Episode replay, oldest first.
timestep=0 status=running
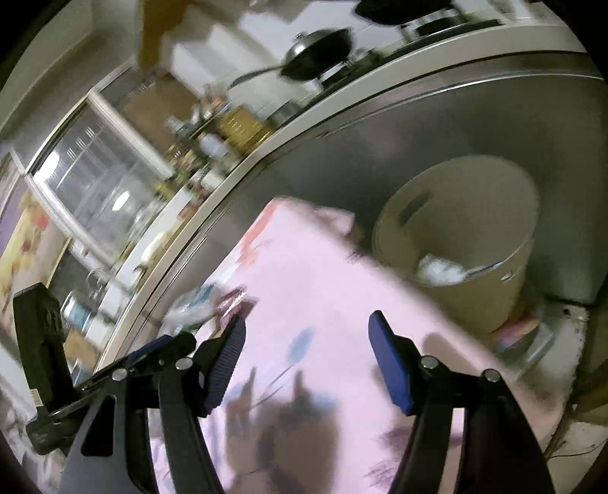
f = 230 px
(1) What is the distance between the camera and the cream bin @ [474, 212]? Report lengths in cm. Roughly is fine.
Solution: 28 centimeters
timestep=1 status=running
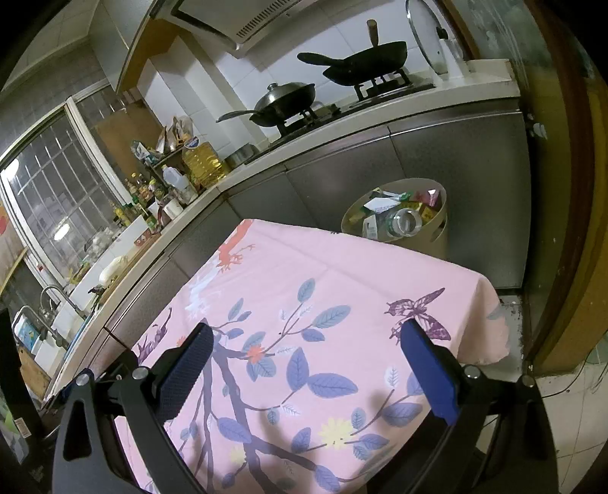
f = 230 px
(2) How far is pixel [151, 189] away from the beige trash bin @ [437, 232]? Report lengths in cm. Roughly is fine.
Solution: 136 centimeters
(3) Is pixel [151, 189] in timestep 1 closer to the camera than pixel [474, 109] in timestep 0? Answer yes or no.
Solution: No
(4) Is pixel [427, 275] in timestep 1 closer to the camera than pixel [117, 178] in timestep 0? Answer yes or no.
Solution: Yes
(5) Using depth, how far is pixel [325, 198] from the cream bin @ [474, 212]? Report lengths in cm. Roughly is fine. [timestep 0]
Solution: 59 centimeters
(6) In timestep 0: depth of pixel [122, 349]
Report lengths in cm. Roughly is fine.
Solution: 64 centimeters
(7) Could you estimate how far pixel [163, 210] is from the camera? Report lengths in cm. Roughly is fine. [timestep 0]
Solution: 111 centimeters
